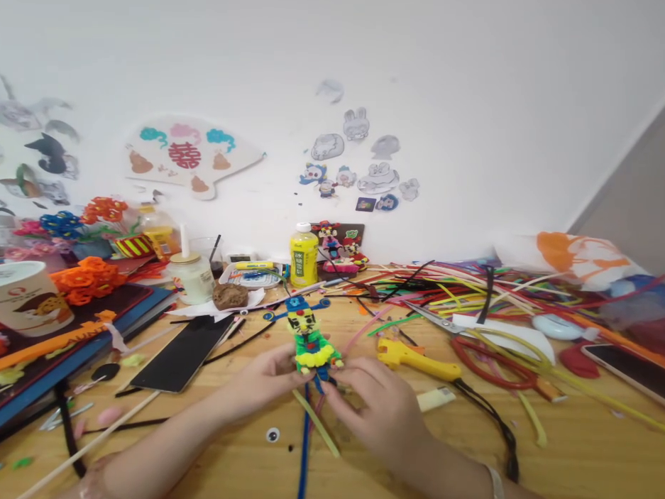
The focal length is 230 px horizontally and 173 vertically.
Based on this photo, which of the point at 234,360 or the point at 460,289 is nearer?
the point at 234,360

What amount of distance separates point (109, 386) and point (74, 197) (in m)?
0.59

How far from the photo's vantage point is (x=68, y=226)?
0.47 meters

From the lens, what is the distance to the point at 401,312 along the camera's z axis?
0.48m

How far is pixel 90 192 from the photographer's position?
0.50 m

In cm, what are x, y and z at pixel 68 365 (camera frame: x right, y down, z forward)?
(-37.7, 21.9, 28.8)

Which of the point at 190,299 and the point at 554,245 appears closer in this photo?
the point at 190,299

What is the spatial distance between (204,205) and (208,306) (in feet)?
1.07

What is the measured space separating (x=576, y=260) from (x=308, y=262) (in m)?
0.54

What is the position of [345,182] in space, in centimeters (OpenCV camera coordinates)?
(2.5, -20.8, 52.9)

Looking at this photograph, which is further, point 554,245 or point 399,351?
point 554,245

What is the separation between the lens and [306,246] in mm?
459

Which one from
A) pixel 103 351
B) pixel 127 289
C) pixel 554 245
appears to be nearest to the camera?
pixel 103 351

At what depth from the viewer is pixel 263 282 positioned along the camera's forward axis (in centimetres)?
54.7

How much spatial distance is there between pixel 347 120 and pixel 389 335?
0.54m

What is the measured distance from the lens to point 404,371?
0.35 m

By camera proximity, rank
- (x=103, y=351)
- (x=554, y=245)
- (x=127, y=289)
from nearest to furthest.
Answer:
1. (x=103, y=351)
2. (x=127, y=289)
3. (x=554, y=245)

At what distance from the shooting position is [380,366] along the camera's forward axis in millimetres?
233

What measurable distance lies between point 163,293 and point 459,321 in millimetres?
604

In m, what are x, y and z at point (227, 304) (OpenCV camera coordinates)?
(-0.205, 0.141, 0.421)

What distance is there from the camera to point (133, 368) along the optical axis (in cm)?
30.3

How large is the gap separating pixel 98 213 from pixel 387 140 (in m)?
0.67

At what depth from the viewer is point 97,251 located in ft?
1.77
